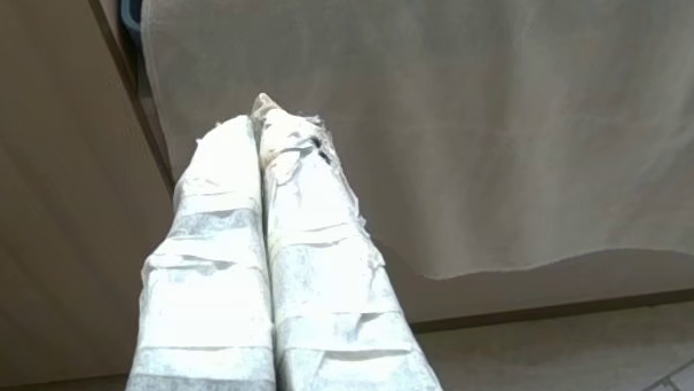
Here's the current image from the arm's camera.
### Report the depth value at the surface at (401, 227). I need it in centimeters. A rough figure will do.
50 centimeters.

### Along the viewing direction, how far away is the surface at (530, 390) (centimeters)? A rough figure will do.
72 centimeters.

### I want to know how far the surface at (402, 25) is from the camera. I need it in centimeters. A rough figure will do.
37 centimeters.

### does the surface at (505, 334) sit closer to the lens than the surface at (667, 162) does
(yes/no)
No.

### If you measured from the camera, how much farther would the surface at (44, 321) be than the surface at (348, 91) (centimeters)? A rough figure will do.
16 centimeters.

